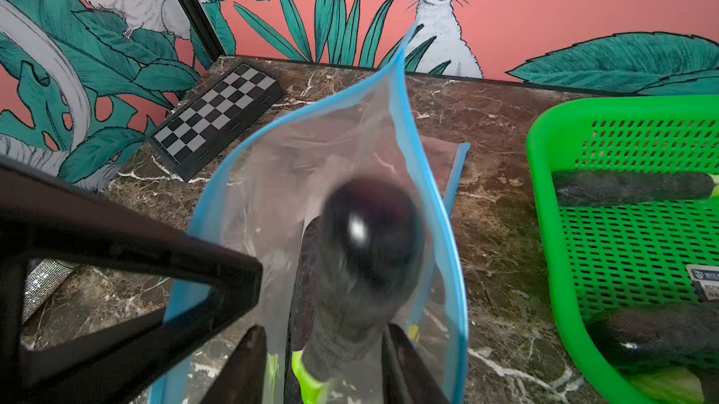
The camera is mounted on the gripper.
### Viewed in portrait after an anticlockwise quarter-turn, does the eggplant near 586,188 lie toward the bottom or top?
top

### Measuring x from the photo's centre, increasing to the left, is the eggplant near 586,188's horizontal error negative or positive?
negative

